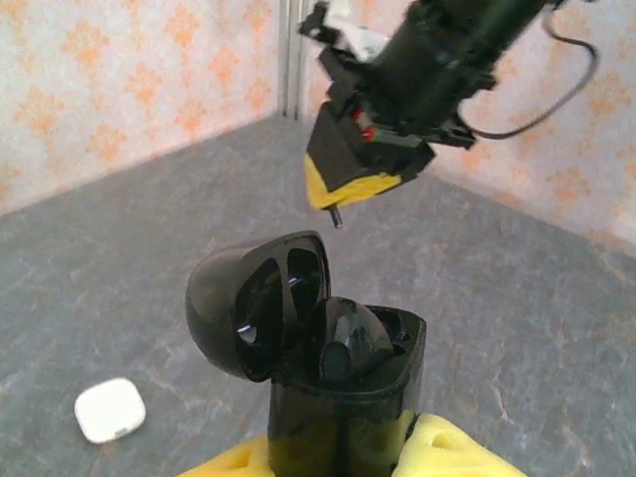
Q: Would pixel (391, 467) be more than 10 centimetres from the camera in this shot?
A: No
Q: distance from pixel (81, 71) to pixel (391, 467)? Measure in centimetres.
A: 66.7 centimetres
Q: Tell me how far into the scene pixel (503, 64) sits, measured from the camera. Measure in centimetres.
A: 68.5 centimetres
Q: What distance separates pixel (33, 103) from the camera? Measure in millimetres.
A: 595 millimetres
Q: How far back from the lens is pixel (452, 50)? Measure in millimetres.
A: 272 millimetres
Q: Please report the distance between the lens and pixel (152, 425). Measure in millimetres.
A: 383 millimetres
